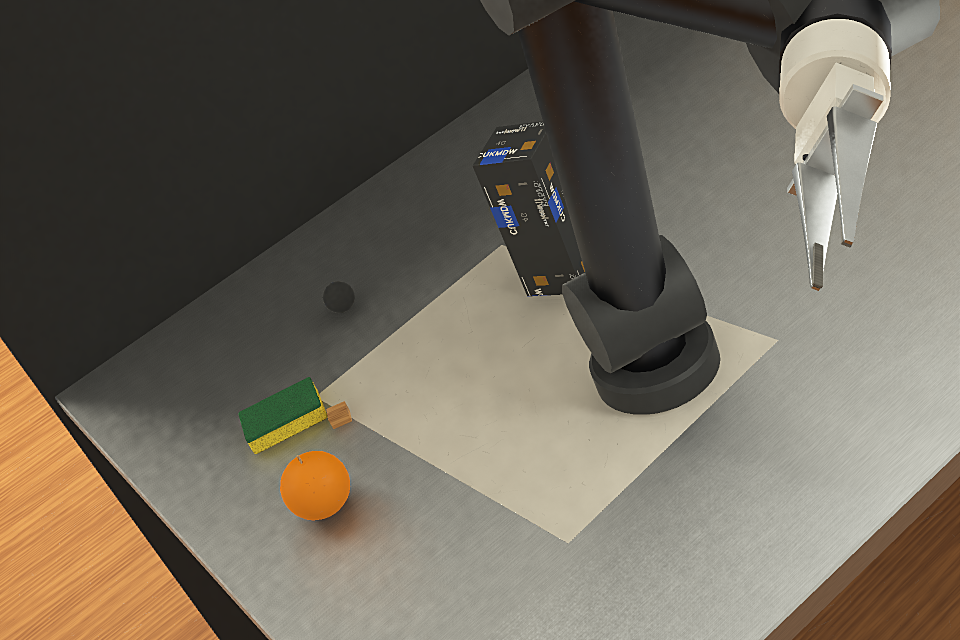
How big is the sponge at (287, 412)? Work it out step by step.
Physical size: about 9.2 cm
Opposite edges: (244, 435), (319, 396)
Apparent size = sqrt((319 - 244)^2 + (435 - 396)^2) = 85 px
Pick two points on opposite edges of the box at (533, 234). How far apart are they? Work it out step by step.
Physical size: about 19.7 cm
Opposite edges: (503, 126), (550, 294)
Apparent size = sqrt((550 - 503)^2 + (294 - 126)^2) = 174 px
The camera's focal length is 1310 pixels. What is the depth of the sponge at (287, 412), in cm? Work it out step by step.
Distance = focal length * physical size / apparent size = 1310 * 9.2 / 85 = 141.8 cm
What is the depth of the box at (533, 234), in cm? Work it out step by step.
Distance = focal length * physical size / apparent size = 1310 * 19.7 / 174 = 148.3 cm
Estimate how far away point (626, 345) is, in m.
1.227
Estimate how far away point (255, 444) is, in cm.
144.5
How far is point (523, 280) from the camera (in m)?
1.492
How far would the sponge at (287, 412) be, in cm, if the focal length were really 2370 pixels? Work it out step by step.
Distance = focal length * physical size / apparent size = 2370 * 9.2 / 85 = 256.5 cm
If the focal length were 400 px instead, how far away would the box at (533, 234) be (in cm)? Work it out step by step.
Distance = focal length * physical size / apparent size = 400 * 19.7 / 174 = 45.3 cm
